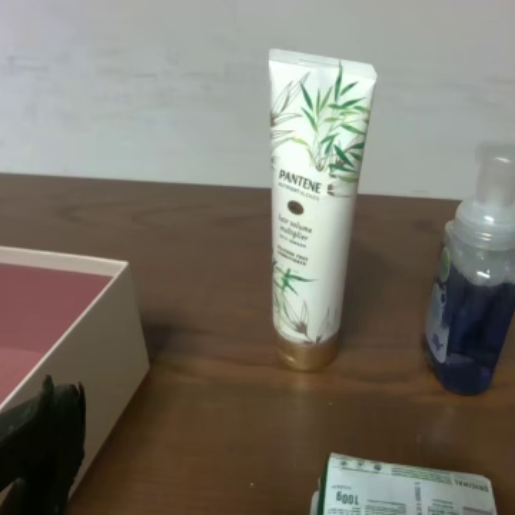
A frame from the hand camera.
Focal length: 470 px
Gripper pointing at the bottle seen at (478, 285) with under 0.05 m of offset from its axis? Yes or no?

no

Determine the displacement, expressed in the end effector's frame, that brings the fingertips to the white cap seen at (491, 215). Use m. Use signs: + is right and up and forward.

[0.107, -0.022, 0.192]

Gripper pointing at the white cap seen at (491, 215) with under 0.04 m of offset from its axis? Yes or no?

no

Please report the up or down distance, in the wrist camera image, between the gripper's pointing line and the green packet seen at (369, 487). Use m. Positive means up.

-0.127

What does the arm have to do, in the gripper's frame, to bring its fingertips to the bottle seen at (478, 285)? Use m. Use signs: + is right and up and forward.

[0.101, -0.063, 0.179]

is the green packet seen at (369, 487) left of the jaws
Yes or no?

no

